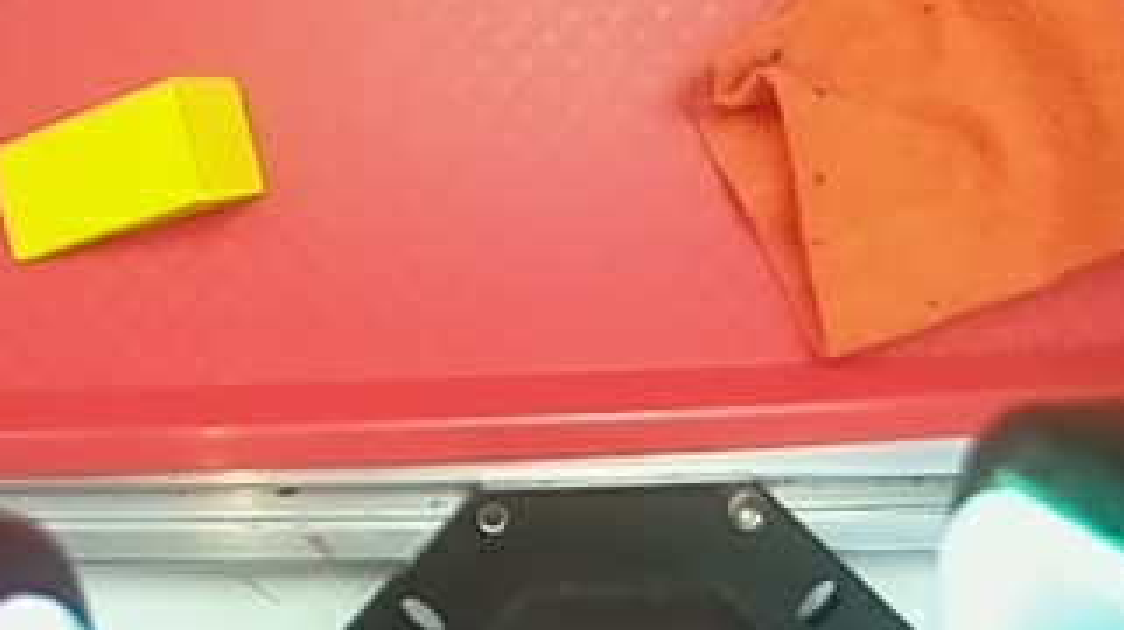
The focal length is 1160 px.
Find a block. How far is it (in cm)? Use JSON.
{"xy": [120, 166], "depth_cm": 26.9}
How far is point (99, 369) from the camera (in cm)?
28.3
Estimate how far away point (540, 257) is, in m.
0.29
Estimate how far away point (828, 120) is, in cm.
28.1
